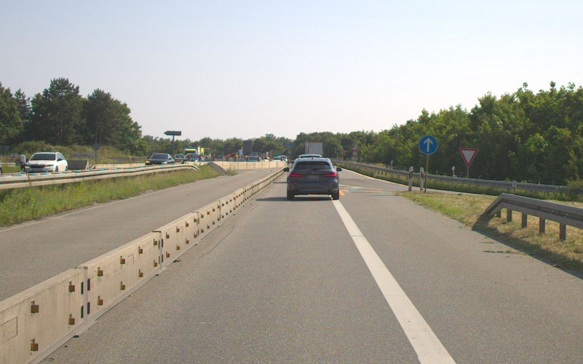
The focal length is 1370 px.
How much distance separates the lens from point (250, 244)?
75.6ft

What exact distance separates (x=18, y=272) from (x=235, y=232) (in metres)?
9.25

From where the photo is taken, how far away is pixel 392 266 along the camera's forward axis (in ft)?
61.2

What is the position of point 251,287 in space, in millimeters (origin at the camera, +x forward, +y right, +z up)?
(15707, -459, -1196)

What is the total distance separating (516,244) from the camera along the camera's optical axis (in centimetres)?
2337

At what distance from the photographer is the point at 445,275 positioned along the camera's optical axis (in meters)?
17.4

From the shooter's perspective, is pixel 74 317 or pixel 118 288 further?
pixel 118 288

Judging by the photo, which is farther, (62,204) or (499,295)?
(62,204)

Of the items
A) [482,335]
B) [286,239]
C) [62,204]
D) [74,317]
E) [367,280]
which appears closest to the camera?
[74,317]

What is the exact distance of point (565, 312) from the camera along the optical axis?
13.4 metres

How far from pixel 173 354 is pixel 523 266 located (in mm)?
9257

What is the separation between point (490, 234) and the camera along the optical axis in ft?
85.8

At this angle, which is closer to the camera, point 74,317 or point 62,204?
point 74,317

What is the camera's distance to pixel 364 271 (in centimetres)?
1802

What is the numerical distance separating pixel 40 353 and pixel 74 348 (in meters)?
1.60

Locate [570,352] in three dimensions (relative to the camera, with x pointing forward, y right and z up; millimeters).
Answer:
(10649, 2171, -1318)

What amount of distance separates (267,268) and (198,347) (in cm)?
760

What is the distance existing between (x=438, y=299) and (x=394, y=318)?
76.8 inches

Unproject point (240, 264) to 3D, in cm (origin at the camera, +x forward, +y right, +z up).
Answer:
(1897, -70, -112)

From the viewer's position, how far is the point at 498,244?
23351mm

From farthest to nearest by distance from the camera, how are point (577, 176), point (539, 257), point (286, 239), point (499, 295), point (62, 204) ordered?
point (577, 176) > point (62, 204) > point (286, 239) > point (539, 257) > point (499, 295)

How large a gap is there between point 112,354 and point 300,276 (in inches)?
276

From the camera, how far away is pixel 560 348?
35.7 feet
